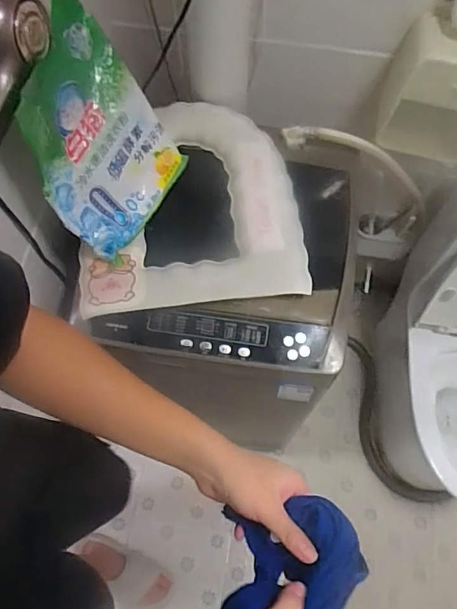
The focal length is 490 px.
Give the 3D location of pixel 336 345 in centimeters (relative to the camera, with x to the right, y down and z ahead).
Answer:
(17.8, 7.3, 80.6)

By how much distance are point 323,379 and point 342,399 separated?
2.599 ft

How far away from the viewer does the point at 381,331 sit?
1.548 metres

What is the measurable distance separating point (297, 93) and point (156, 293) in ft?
1.868

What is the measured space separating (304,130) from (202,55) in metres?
0.304

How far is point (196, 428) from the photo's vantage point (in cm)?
46.3

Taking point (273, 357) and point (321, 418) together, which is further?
point (321, 418)

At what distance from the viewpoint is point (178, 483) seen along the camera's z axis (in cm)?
139.2

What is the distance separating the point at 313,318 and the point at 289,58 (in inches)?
22.06

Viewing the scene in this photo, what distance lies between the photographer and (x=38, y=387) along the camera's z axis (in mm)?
451

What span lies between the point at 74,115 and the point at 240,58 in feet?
1.530

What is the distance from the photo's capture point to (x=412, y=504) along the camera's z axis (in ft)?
4.642

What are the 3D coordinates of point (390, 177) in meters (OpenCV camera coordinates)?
(0.388, -0.297, 1.203)

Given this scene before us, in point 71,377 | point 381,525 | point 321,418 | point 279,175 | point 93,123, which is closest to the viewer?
point 71,377

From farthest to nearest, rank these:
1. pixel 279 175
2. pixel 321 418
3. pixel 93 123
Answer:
pixel 321 418, pixel 279 175, pixel 93 123

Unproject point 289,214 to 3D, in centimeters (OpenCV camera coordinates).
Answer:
(10.3, -14.5, 83.8)

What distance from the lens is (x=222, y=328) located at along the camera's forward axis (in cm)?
80.8

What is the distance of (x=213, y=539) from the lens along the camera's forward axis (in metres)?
1.346

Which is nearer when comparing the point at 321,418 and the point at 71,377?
the point at 71,377

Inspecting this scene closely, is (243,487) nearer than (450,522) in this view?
Yes

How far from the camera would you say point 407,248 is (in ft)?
4.458

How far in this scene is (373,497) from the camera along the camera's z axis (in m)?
1.427

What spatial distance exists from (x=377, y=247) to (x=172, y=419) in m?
1.063
